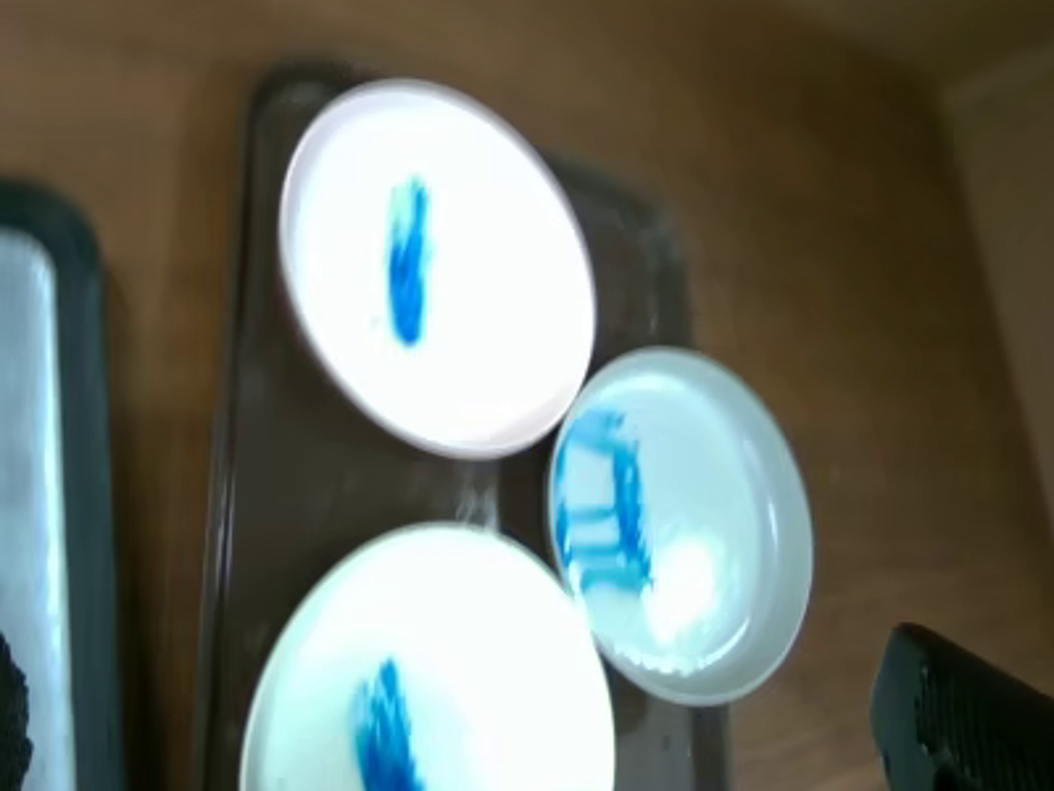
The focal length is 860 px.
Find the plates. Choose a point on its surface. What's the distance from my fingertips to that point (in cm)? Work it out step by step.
Where the fingertips would meet: pixel (442, 671), depth: about 9.5 cm
Plates: pixel (436, 262), depth: about 42.7 cm
Forward = object depth - fingertip depth = 42.7 - 9.5 = 33.2 cm
Right of the fingertips: about -0.6 cm
Down from the fingertips: about -8.7 cm
Straight-line distance = sqrt(forward^2 + right^2 + down^2) = sqrt(33.2^2 + (-0.6)^2 + (-8.7)^2) = 34.3 cm
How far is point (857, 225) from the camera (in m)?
0.723
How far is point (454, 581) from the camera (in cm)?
38.2
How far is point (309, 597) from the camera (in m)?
0.332
